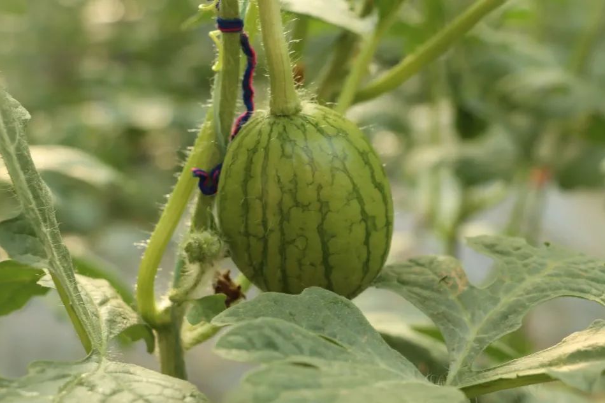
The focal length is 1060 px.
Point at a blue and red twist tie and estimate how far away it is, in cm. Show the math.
Location: (247, 95)
Opposite edges: (211, 195), (243, 21)
Apparent span = sqrt((243 - 211)^2 + (195 - 21)^2) = 177 px
Actual span: about 6.7 cm
Depth = focal length * actual span / apparent span = 1060 * 6.7 / 177 = 40.1 cm
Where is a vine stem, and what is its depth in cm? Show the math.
Location: (171, 225)
Opposite edges: (142, 316), (210, 111)
Apparent span = sqrt((210 - 142)^2 + (316 - 111)^2) = 216 px
Actual span: about 8.4 cm
Depth = focal length * actual span / apparent span = 1060 * 8.4 / 216 = 41.2 cm
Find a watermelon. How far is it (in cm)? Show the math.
Location: (305, 203)
Opposite edges: (264, 112), (347, 296)
Apparent span = sqrt((347 - 264)^2 + (296 - 112)^2) = 202 px
Actual span: about 7.5 cm
Depth = focal length * actual span / apparent span = 1060 * 7.5 / 202 = 39.4 cm
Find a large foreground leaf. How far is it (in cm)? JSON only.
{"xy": [502, 294], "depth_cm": 41.9}
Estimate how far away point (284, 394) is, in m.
0.313
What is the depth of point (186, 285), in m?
0.405
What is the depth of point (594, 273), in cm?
41.4
